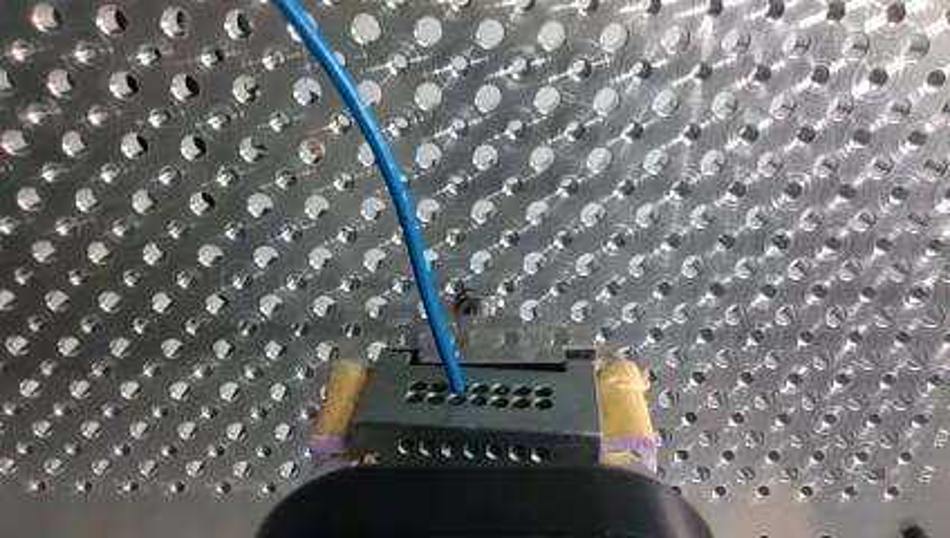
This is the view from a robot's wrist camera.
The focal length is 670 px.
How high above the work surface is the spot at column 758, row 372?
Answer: about 0.0cm
